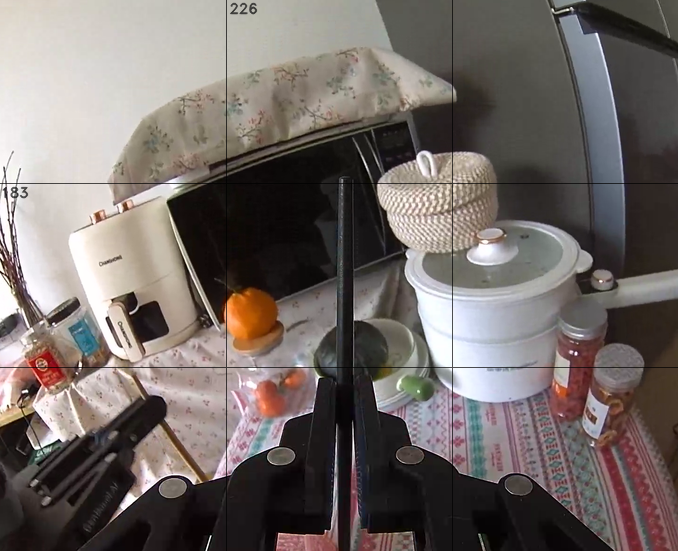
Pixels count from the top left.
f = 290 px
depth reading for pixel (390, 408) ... 17.9 inches
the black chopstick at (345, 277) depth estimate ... 4.9 inches
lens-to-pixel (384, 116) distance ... 23.0 inches
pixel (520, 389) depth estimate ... 15.2 inches
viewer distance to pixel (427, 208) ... 16.1 inches
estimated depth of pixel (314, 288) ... 27.1 inches
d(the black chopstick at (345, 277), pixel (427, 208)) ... 12.4 inches
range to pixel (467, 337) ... 14.9 inches
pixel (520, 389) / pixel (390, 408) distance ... 7.1 inches
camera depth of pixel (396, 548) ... 10.9 inches
